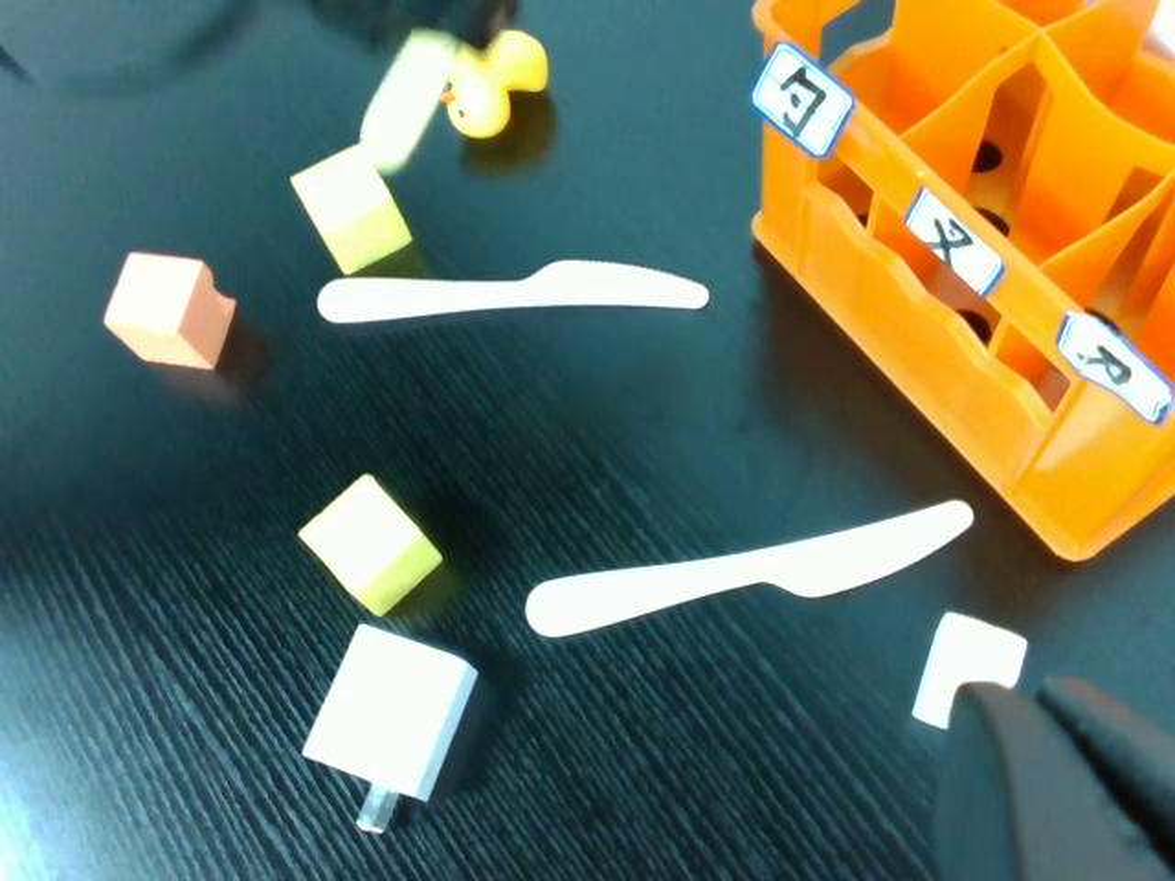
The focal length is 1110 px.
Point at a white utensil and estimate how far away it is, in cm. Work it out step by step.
Position in the image: (817, 568)
Endpoints: (529, 620), (957, 535)
Apparent size = √((957 − 529)² + (620 − 535)²) = 436 px
Physical size ≈ 16.7 cm
Distance = focal length × physical size ÷ apparent size = 1110 × 16.7 ÷ 436 = 42.5 cm
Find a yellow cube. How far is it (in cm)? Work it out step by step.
Position in the image: (373, 549)
Endpoints: (332, 503), (410, 589)
Apparent size = √((410 − 332)² + (589 − 503)²) = 116 px
Physical size ≈ 4.5 cm
Distance = focal length × physical size ÷ apparent size = 1110 × 4.5 ÷ 116 = 43.1 cm
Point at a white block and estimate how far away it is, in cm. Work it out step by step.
Position in the image: (386, 725)
Endpoints: (364, 778), (418, 642)
Apparent size = √((418 − 364)² + (778 − 642)²) = 146 px
Physical size ≈ 5.1 cm
Distance = focal length × physical size ÷ apparent size = 1110 × 5.1 ÷ 146 = 38.8 cm
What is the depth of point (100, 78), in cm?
57.2
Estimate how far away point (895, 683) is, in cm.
40.6
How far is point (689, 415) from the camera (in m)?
0.459
